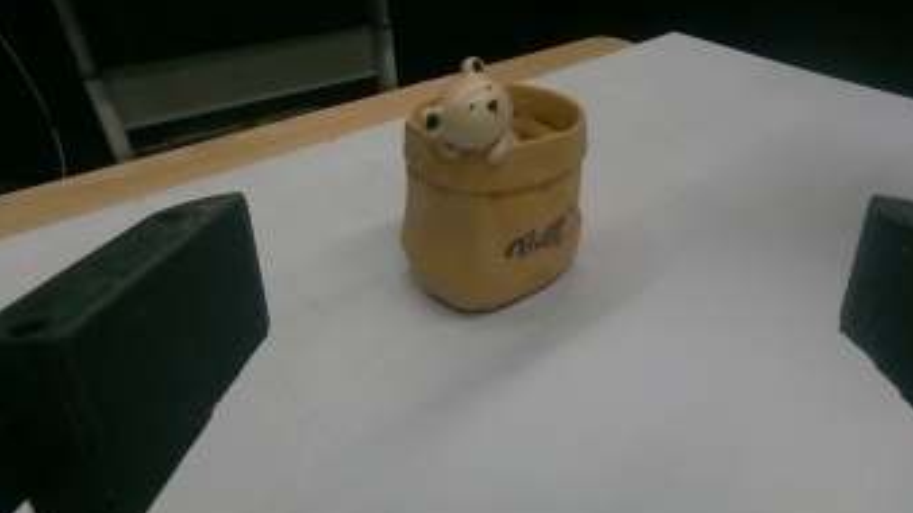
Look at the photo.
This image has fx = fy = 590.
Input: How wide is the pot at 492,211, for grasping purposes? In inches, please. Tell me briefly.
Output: The pot at 492,211 measures 2.9 inches across.
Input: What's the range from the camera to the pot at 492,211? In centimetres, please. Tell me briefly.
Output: Seen from the camera, the pot at 492,211 lies at a depth of 23.1 centimetres.
